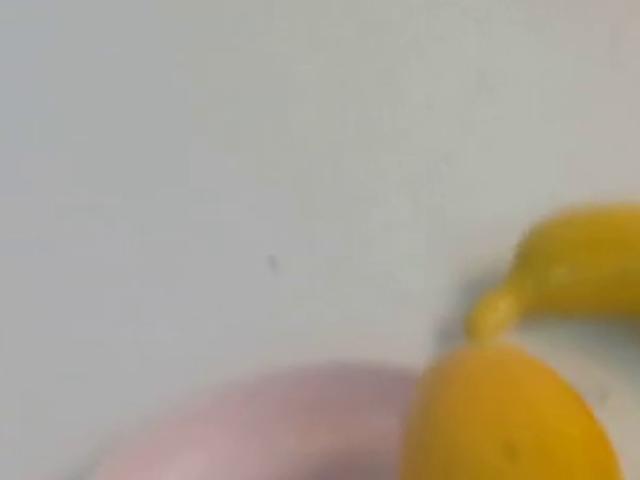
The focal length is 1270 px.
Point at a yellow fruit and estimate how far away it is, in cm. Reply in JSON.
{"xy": [500, 453], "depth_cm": 33.2}
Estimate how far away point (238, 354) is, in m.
0.483
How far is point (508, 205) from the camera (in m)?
0.530
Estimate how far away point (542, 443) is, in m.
0.334
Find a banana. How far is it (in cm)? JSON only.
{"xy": [607, 260], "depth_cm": 44.3}
